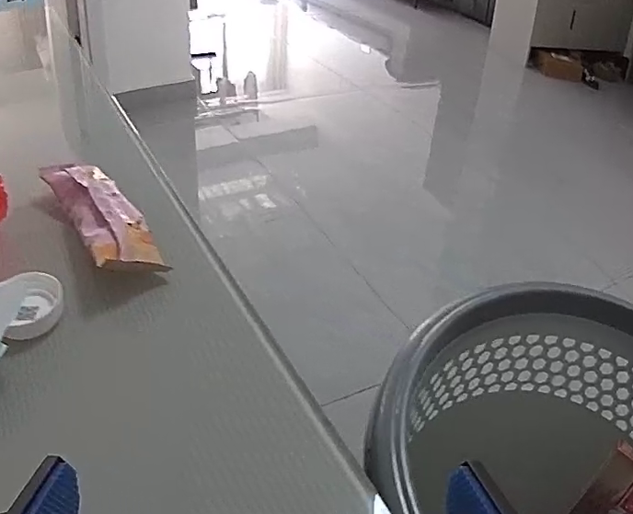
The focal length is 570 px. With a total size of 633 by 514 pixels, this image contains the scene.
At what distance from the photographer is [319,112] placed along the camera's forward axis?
92.77 inches

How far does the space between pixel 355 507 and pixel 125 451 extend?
0.095 metres

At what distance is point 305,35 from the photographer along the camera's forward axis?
10.861 ft

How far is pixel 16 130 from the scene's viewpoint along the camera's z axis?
43.9 cm

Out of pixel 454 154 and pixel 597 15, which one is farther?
pixel 597 15

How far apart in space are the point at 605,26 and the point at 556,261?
2724 mm

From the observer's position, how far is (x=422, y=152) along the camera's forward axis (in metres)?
2.136

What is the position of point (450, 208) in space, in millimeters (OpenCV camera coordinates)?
(442, -165, 1829)

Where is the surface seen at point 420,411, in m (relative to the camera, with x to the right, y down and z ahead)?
(0.064, 0.092, 0.330)

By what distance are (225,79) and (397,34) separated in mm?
1431

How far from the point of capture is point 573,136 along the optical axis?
2470 millimetres

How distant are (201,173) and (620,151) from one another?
195.8 cm

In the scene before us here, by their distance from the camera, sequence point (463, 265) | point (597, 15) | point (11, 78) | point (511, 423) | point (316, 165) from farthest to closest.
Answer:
point (597, 15) → point (316, 165) → point (463, 265) → point (11, 78) → point (511, 423)

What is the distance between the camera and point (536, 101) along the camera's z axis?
278.0 centimetres

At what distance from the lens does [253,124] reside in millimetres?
2212

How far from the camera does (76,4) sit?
6.777 ft

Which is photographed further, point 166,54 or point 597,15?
point 597,15

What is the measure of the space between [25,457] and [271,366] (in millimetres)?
118

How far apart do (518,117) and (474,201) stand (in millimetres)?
934

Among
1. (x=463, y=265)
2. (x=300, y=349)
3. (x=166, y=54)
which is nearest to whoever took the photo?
(x=300, y=349)

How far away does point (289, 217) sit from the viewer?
1698 mm

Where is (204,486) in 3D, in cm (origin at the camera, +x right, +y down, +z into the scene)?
(-4.2, 8.8, 20.1)

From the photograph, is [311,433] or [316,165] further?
[316,165]
